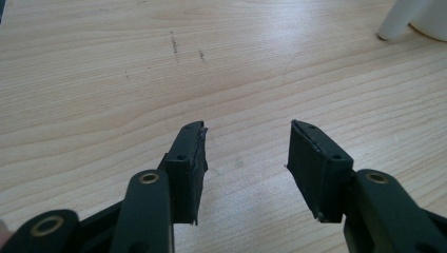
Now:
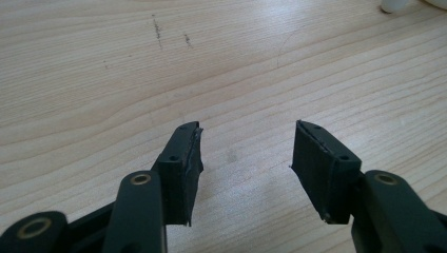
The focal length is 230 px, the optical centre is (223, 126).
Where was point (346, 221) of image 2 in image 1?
[339, 221]
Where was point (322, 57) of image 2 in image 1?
[323, 77]
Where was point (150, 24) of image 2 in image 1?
[168, 40]
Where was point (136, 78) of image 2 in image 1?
[154, 88]
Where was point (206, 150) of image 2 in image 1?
[215, 155]
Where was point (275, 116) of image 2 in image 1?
[280, 128]
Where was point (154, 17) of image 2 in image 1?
[172, 34]
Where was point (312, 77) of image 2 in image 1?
[314, 94]
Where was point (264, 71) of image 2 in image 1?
[270, 87]
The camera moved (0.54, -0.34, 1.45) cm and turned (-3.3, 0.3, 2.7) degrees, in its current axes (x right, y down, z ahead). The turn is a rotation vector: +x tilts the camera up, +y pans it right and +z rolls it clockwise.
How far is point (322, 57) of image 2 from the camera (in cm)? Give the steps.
In image 1: (323, 77)
Lens distortion: small
Without the rotation = (323, 77) rotated by (3.3, -0.3, -2.7) degrees = (320, 58)
Shift in x = 320 - 322 = -2 px, too small to triangulate
Depth ≈ 17.0 cm
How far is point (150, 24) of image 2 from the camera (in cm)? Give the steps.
In image 1: (168, 40)
Lens distortion: small
Without the rotation = (168, 40) rotated by (3.3, -0.3, -2.7) degrees = (161, 27)
Shift in x = 161 - 150 = 11 px
Pixels from centre = 161 - 223 = -62 px
Depth = (focal length · move right - pixels from centre · move ahead) / shift = (230 · 0.54 - (-62) · 1.45) / 11 = (124.2 - (-89.9)) / 11 = 214.1 / 11 = 19.5 cm
